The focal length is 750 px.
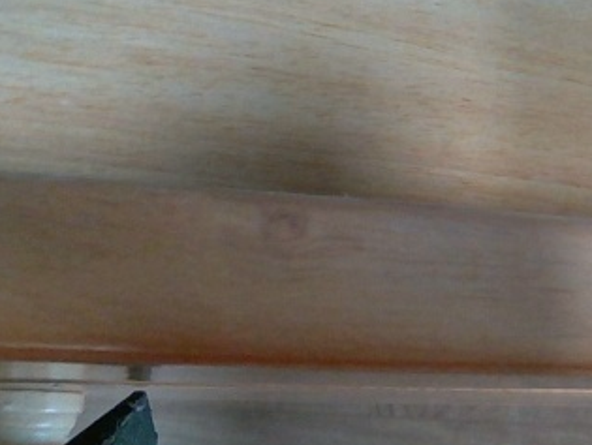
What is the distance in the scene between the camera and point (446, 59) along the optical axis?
0.204 m

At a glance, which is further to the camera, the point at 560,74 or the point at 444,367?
the point at 560,74

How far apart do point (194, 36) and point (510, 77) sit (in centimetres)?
8.6

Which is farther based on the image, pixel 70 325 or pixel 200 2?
pixel 200 2

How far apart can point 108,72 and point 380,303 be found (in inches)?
5.15

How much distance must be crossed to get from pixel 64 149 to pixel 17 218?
10.5 centimetres

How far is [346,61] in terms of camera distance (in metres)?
0.200

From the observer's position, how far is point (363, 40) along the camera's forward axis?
20.2cm

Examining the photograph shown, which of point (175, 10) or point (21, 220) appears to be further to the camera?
point (175, 10)

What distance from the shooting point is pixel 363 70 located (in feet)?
0.655

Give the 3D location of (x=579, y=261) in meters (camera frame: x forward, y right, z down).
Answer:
(0.083, 0.033, 0.005)

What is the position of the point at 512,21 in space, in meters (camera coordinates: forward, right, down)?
(0.209, 0.062, -0.058)

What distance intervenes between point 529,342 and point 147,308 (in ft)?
0.135

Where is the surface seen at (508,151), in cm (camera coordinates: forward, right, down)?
(19.8, 5.8, -1.9)

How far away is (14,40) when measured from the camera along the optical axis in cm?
18.9

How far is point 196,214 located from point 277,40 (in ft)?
0.416

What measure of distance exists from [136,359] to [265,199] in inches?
0.85

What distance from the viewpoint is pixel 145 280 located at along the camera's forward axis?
0.263ft

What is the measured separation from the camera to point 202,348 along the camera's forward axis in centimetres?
8.0

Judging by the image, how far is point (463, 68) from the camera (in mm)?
204

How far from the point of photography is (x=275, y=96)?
194 mm
